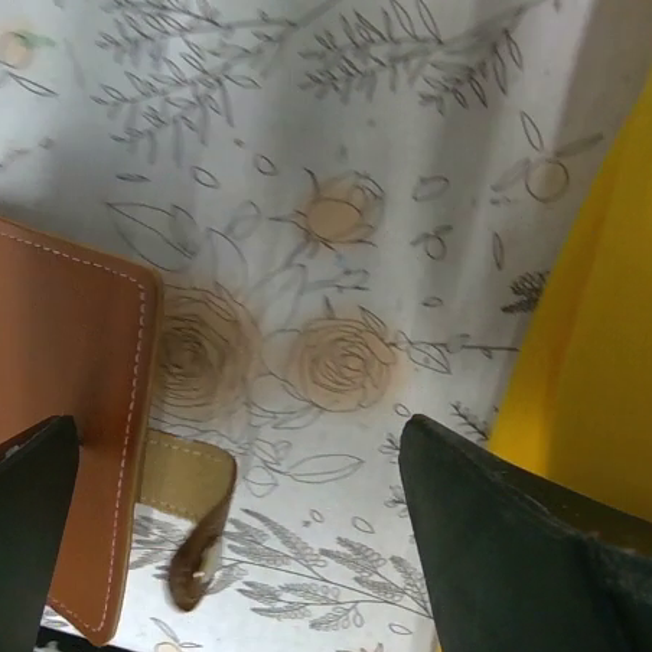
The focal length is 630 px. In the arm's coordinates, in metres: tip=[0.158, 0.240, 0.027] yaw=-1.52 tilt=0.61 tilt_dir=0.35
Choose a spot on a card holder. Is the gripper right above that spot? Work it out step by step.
Card holder: at (56, 303)
Where the gripper would land: (254, 395)
Error right in the image ≈ -0.044 m
Error up in the image ≈ 0.029 m
Image right, in the arm's axes = (cos(yaw), sin(yaw)) = (cos(-1.52), sin(-1.52)) = (0.051, -0.999)
Image up, in the arm's axes = (-sin(yaw), cos(yaw)) = (0.999, 0.051)
Move = error right × image right + error up × image up = -0.044 × (0.051, -0.999) + 0.029 × (0.999, 0.051) = (0.027, 0.045) m
Target = tip + move = (0.158, 0.240) + (0.027, 0.045) = (0.185, 0.285) m
Distance to move = √(0.027² + 0.045²) = 0.052 m
Lined up (within 0.02 m)? 0.052 ≥ 0.02, so no
